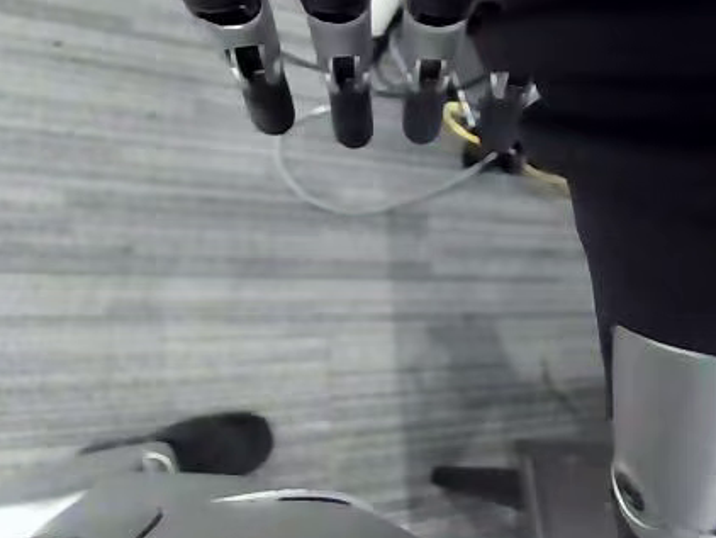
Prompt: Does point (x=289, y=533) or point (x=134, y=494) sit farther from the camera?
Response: point (x=134, y=494)

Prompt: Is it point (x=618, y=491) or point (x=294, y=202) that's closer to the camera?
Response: point (x=618, y=491)

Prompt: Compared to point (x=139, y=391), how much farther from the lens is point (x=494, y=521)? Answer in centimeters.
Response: 10.2

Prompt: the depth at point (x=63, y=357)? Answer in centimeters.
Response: 54.1

